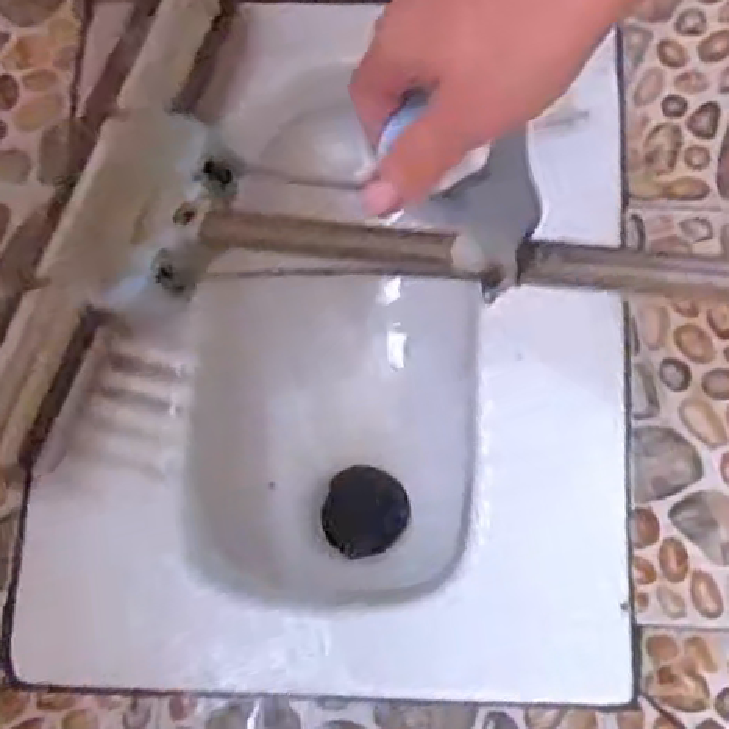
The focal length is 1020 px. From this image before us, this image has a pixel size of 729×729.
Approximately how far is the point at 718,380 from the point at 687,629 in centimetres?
17.6

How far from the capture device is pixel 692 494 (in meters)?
0.714

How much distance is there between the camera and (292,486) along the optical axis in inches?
36.89

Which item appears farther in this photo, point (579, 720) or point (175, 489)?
point (175, 489)

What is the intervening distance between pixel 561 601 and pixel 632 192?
0.311 metres

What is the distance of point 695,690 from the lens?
68.6 centimetres

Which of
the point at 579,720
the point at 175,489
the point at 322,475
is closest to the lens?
the point at 579,720

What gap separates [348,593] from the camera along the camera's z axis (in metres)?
0.786

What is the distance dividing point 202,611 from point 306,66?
0.433 meters

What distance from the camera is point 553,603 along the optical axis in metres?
0.711

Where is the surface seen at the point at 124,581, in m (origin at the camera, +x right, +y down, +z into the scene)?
(-0.167, 0.151, 0.745)

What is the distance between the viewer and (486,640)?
709mm

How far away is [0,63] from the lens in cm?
83.4

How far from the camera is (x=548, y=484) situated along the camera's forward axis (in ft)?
2.403

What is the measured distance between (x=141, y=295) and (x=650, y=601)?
0.403m

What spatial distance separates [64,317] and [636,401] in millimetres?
413

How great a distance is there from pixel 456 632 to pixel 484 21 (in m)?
0.488

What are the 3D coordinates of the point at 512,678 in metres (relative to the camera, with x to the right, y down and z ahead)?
(0.101, 0.213, 0.699)

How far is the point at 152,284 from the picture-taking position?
686 millimetres

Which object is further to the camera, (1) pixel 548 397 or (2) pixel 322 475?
(2) pixel 322 475

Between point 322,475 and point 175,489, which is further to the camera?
point 322,475

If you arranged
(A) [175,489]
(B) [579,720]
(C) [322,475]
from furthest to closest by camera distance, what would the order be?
(C) [322,475] → (A) [175,489] → (B) [579,720]

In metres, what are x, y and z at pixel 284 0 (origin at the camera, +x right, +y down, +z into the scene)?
(-0.064, -0.293, 0.819)
